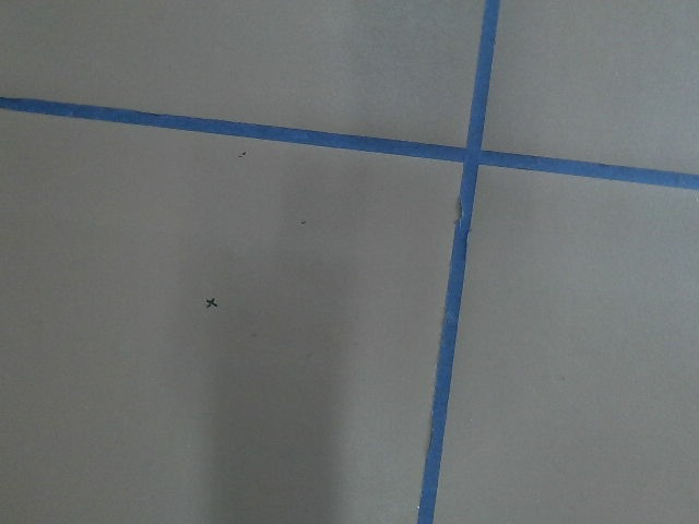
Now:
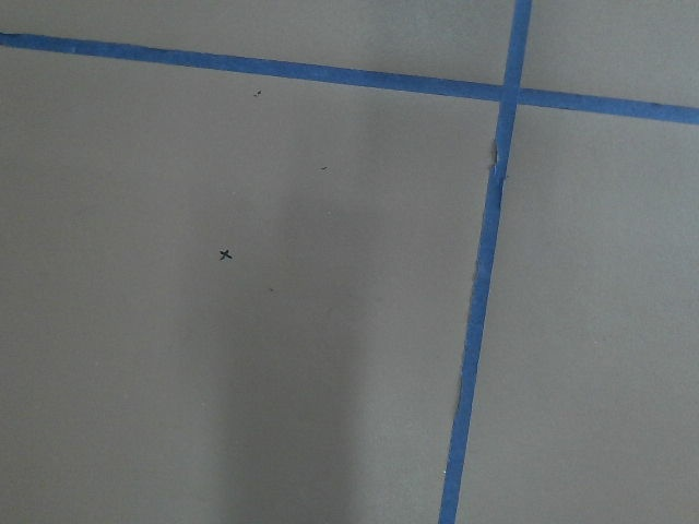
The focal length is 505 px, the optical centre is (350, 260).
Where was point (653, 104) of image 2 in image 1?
[601, 165]
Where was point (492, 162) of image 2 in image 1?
[457, 216]
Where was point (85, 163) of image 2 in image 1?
[80, 217]
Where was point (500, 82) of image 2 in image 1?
[463, 145]
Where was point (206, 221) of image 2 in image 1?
[194, 271]
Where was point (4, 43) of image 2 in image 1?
[6, 106]
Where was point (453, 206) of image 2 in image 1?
[423, 257]
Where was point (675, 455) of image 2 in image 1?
[632, 488]
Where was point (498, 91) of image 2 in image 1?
[462, 153]
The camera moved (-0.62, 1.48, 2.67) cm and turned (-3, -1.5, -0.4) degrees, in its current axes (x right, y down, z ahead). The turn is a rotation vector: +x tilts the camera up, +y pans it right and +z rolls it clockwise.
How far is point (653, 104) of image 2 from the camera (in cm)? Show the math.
Match in image 1: (601, 165)
Lens distortion: small
Without the rotation = (601, 165) rotated by (3, 1.5, 0.4) degrees = (621, 138)
Parallax in y = 138 − 104 = 34 px
Pixels from centre = 138 − 260 = -122 px
Depth = (focal length × move down − pixels from centre × move ahead) ÷ parallax = (505 × 1.48 − (-122) × 2.67) ÷ 34 = (747.4 − (-325.74)) ÷ 34 = 1073.14 ÷ 34 = 31.6 cm
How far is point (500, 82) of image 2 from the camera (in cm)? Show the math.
Match in image 1: (463, 145)
Lens distortion: small
Without the rotation = (463, 145) rotated by (3, 1.5, 0.4) degrees = (480, 117)
Parallax in y = 117 − 82 = 35 px
Pixels from centre = 117 − 260 = -143 px
Depth = (focal length × move down − pixels from centre × move ahead) ÷ parallax = (505 × 1.48 − (-143) × 2.67) ÷ 35 = (747.4 − (-381.81)) ÷ 35 = 1129.21 ÷ 35 = 32.3 cm
